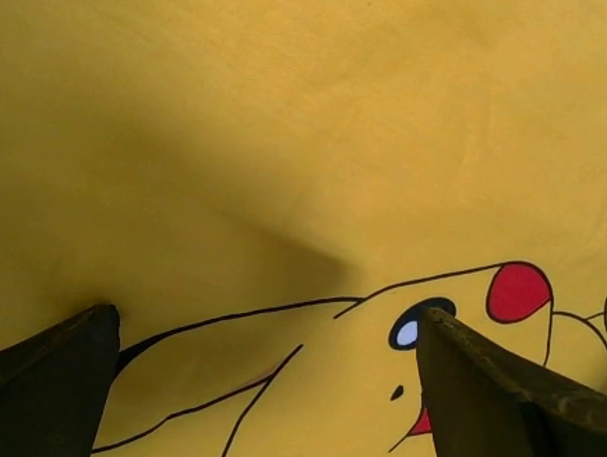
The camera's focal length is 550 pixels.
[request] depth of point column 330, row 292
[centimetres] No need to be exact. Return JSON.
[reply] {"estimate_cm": 18}
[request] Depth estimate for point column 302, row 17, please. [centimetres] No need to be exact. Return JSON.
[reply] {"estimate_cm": 14}
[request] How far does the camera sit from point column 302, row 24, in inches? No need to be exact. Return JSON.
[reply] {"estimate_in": 5}
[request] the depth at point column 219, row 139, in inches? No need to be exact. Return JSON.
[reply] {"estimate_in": 5}
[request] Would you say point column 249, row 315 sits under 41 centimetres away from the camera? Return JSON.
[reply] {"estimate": true}
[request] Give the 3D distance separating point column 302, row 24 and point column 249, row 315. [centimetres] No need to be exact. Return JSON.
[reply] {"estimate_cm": 8}
